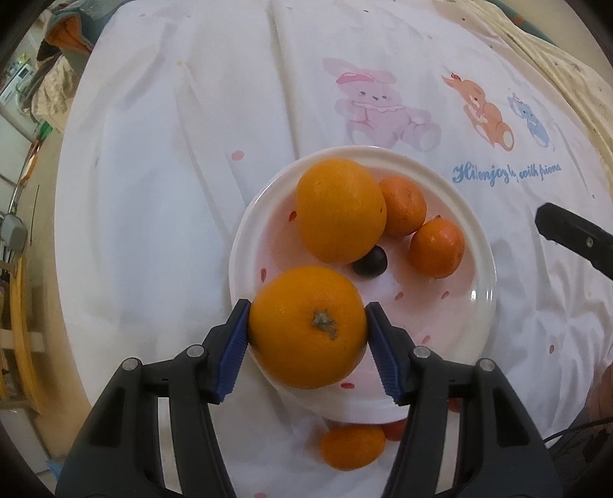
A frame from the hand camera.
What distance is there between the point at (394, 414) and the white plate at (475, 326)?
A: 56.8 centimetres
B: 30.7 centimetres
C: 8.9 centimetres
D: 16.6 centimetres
C
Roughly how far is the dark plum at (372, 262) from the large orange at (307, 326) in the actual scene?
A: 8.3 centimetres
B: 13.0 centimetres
A
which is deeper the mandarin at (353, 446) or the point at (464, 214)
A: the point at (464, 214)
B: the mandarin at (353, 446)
A
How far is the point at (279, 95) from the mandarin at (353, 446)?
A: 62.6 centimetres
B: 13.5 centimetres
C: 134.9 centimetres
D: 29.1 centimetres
D
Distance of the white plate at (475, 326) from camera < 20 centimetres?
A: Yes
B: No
A
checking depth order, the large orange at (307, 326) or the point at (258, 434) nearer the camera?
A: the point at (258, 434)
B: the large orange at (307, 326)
B
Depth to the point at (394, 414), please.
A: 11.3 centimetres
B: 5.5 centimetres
A
